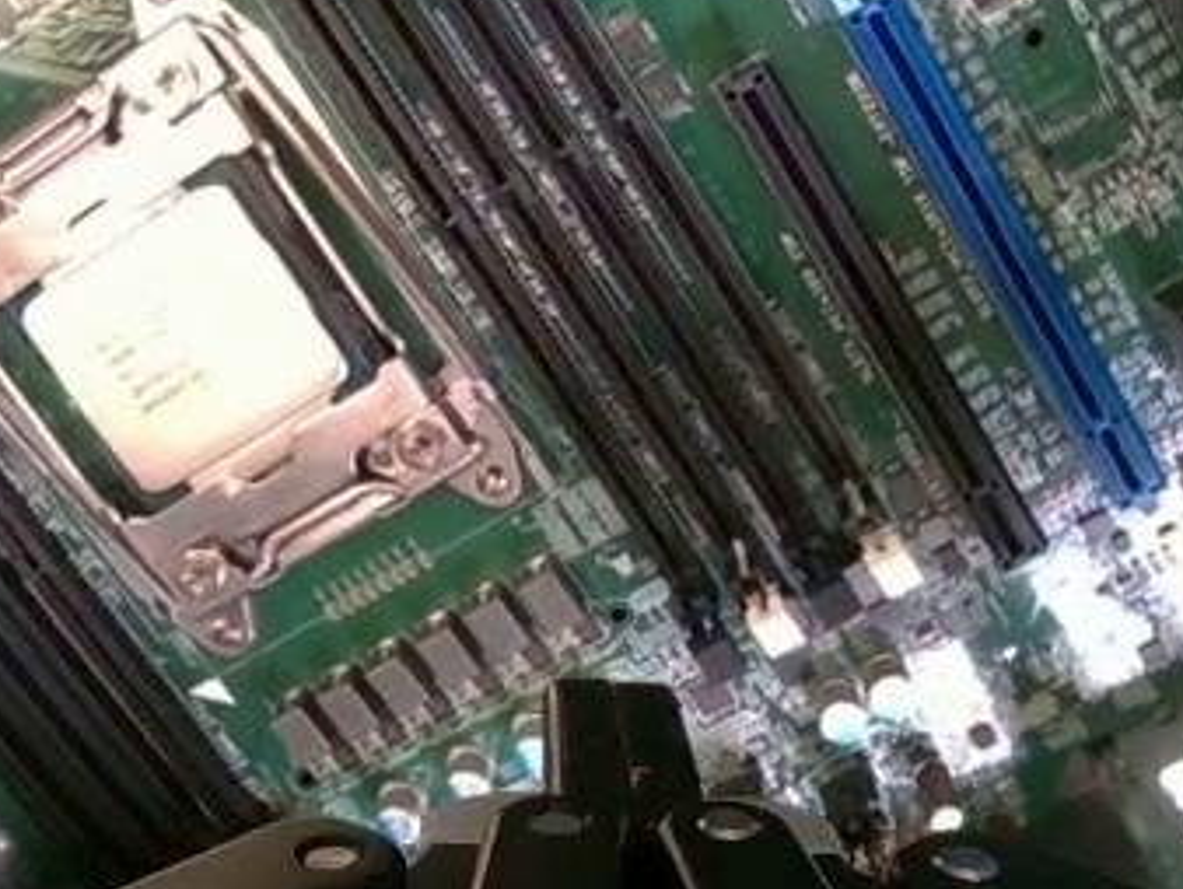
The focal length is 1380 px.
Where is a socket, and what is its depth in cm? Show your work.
Location: (201, 327)
Endpoints: (34, 112), (332, 545)
Size in the image = sqrt((332 - 34)^2 + (545 - 112)^2) = 526 px
True size ≈ 8.4 cm
Distance = focal length * true size / size in the image = 1380 * 8.4 / 526 = 22.0 cm
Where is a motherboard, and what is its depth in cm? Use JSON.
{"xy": [1034, 26], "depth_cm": 20.3}
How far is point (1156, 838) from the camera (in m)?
0.215
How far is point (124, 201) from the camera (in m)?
0.213
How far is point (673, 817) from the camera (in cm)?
11.2
